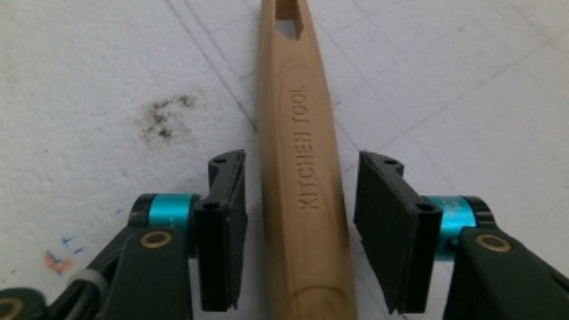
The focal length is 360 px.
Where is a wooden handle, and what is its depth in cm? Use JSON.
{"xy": [309, 258], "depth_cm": 7.8}
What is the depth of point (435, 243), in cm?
7.0
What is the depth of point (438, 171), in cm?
12.3
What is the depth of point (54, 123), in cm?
12.1
